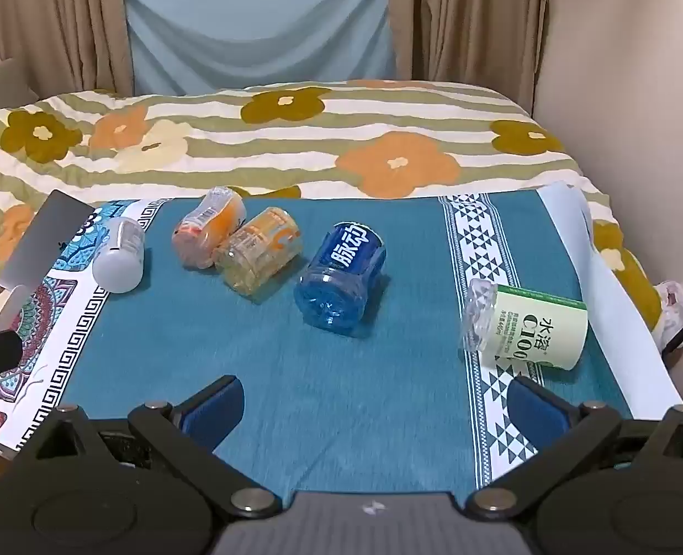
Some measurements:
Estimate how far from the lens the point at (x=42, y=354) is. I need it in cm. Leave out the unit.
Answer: 37.0
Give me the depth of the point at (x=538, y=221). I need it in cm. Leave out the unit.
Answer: 48.0
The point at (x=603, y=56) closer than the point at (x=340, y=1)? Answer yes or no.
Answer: Yes
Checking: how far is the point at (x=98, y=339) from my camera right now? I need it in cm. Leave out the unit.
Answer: 38.5
